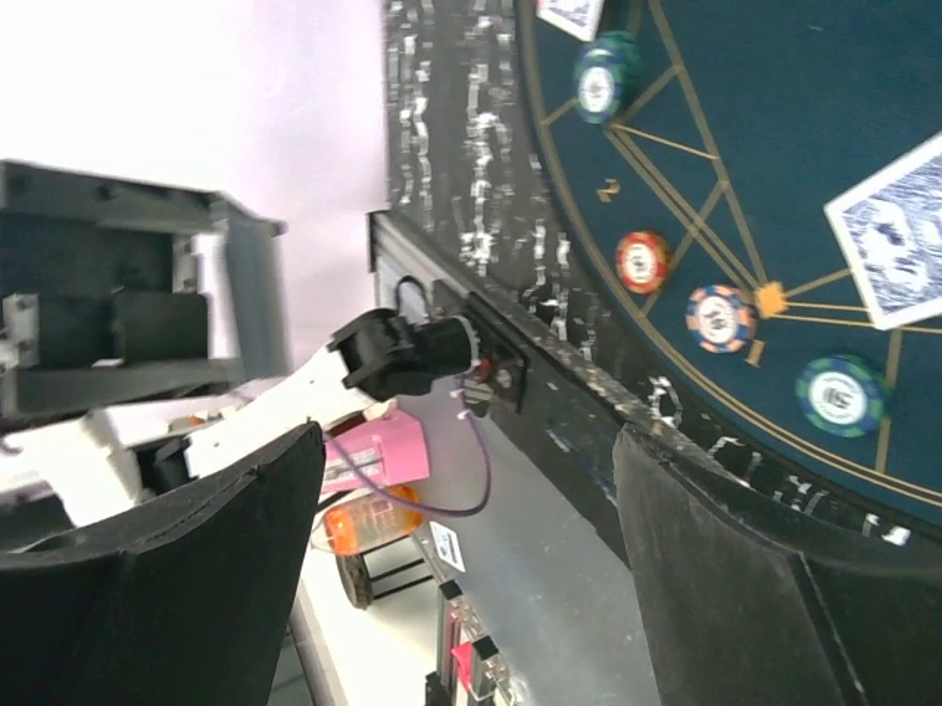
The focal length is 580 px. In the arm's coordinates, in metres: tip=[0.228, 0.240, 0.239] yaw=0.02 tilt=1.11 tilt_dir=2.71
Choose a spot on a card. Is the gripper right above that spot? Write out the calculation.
Card: pixel (888, 219)
Going straight down, the gripper lands at: (921, 296)
Offset right in the image ~ -0.022 m
Offset up in the image ~ 0.027 m
Image right, in the arm's axes = (cos(yaw), sin(yaw)) = (cos(0.02), sin(0.02)) = (1.000, 0.020)
Image up, in the arm's axes = (-sin(yaw), cos(yaw)) = (-0.020, 1.000)
Move = offset right * image right + offset up * image up = -0.022 * (1.000, 0.020) + 0.027 * (-0.020, 1.000) = (-0.023, 0.027) m
New position = tip + move = (0.228, 0.240) + (-0.023, 0.027) = (0.205, 0.267) m
Distance to move = sqrt((-0.023)**2 + 0.027**2) = 0.035 m
Lined up (within 0.02 m)? 0.035 >= 0.02, so no
